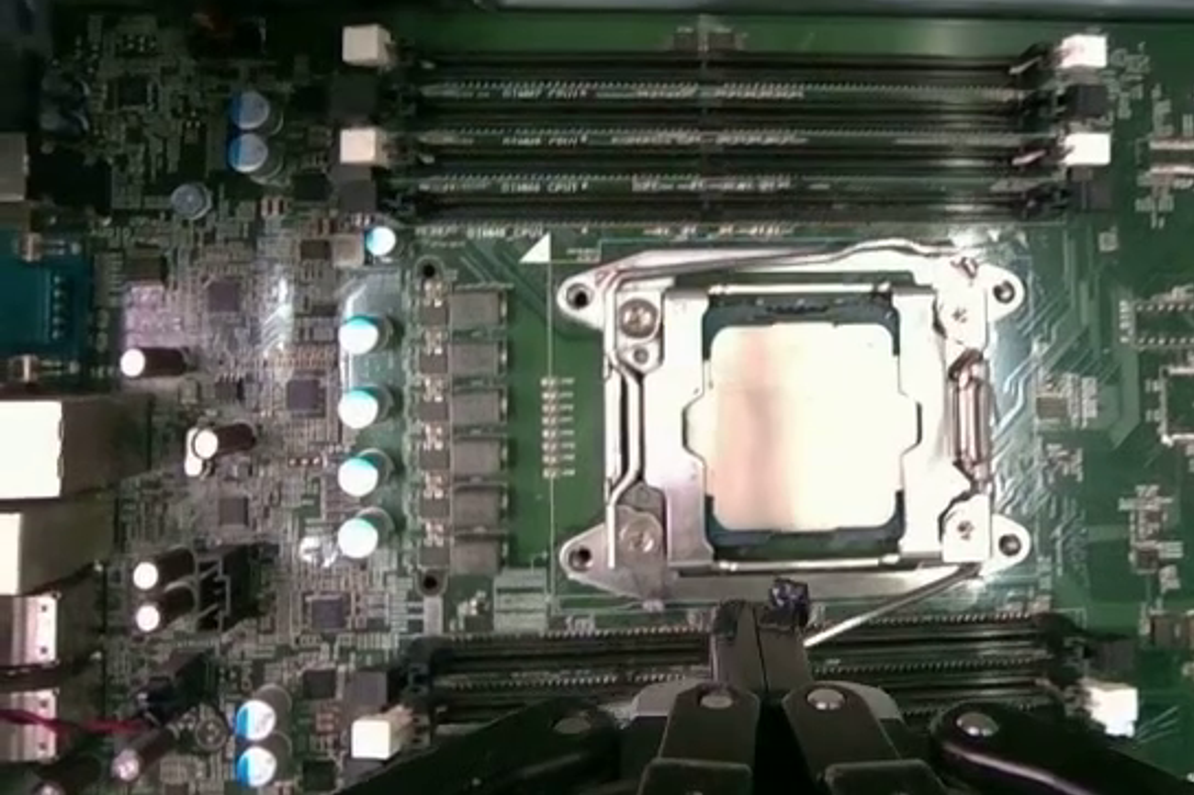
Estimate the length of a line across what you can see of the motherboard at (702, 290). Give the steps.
Actual size ≈ 14.2 cm
Edge pixels: (702, 18), (702, 666)
Size in the image = 666 - 18 = 648 px
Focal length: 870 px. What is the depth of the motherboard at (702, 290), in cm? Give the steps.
Distance from the camera = focal length · actual size / size in the image = 870 · 14.2 / 648 = 19.1 cm
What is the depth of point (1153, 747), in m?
0.20
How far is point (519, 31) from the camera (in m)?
0.19
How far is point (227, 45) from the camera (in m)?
0.19
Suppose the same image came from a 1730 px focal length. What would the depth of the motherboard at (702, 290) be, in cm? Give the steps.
Distance from the camera = focal length · actual size / size in the image = 1730 · 14.2 / 648 = 37.9 cm
